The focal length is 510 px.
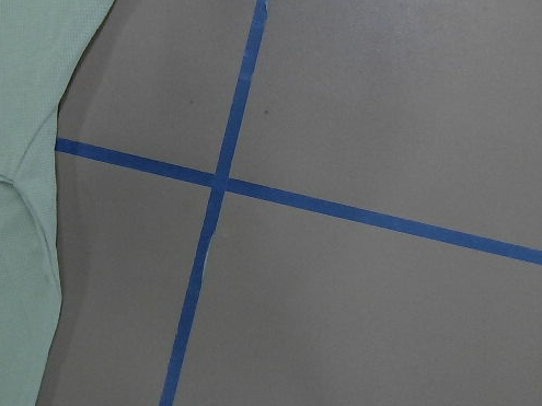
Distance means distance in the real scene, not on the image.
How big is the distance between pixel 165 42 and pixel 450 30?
20.5 centimetres

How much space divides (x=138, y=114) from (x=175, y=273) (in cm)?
11.8

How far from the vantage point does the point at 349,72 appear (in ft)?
1.19

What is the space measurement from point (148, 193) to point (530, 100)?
0.931 feet

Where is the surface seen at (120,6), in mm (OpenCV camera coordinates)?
(-108, -143, 368)

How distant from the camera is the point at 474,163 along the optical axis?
1.181 feet

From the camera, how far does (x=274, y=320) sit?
0.37 m

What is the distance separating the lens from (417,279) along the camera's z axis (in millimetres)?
365

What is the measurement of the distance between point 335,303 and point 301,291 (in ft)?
0.09

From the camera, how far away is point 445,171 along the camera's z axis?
1.185 feet

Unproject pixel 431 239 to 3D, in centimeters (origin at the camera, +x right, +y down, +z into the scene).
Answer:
(11.7, 2.6, 36.3)

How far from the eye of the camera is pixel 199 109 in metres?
0.37

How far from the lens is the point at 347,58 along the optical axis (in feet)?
1.19

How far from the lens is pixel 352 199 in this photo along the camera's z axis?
0.36m

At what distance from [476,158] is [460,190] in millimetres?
26

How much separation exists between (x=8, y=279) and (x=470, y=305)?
335 mm

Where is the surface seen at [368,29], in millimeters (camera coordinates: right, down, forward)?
(70, -125, 360)

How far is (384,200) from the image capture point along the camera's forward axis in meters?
0.36
